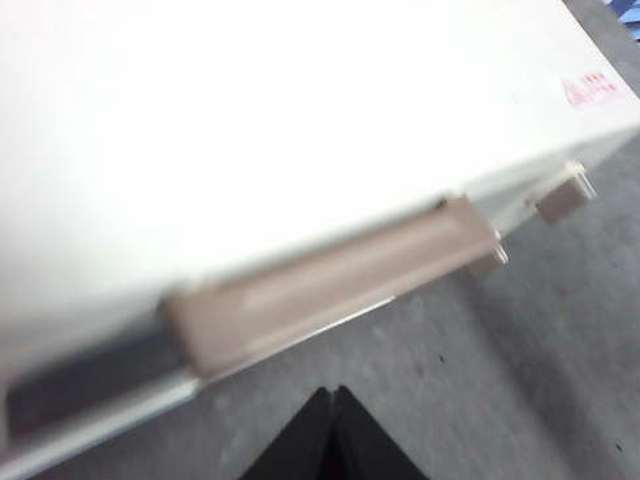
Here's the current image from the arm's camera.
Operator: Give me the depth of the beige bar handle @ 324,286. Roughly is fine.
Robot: The camera is 19 cm from the beige bar handle @ 324,286.
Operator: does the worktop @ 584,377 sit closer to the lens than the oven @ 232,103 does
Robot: no
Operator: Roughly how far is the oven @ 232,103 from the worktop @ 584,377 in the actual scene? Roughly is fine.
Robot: It comes to 42 cm.
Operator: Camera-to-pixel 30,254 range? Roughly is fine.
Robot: About 15 cm.
